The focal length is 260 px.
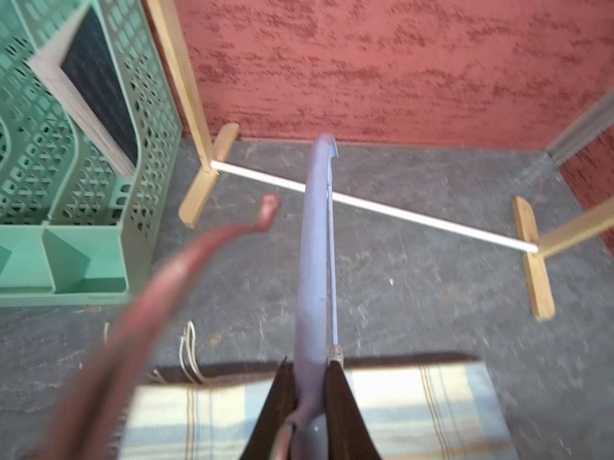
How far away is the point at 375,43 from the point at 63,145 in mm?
529

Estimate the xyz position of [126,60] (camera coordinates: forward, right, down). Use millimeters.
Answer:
(320, -224, -197)

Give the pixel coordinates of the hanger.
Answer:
(312, 258)

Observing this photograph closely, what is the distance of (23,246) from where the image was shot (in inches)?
13.01

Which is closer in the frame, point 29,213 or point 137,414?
point 137,414

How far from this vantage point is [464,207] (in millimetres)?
497

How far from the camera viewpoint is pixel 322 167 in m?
0.126

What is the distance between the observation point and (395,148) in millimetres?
551

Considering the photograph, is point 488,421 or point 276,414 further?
point 488,421

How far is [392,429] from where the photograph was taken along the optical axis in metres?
0.308

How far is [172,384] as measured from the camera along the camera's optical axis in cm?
32.0

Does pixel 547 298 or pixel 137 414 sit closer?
pixel 137 414

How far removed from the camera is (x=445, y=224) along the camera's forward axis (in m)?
0.448

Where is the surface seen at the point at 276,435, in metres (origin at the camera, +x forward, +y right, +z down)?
(0.063, -0.007, 0.047)

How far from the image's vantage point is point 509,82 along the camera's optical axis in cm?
48.0

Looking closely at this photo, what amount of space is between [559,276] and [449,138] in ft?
1.075

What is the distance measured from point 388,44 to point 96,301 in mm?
555

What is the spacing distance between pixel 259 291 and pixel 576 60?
2.181ft
